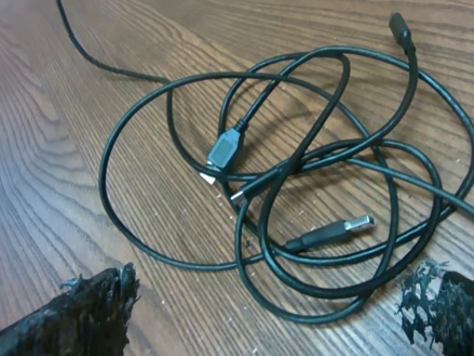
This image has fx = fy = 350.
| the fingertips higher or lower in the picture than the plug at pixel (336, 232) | Lower |
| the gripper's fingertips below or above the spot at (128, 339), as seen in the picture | Above |
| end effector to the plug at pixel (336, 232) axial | 8 centimetres |
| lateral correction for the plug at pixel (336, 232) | Right |
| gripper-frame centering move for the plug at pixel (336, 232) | 3 centimetres to the right; 4 centimetres down |
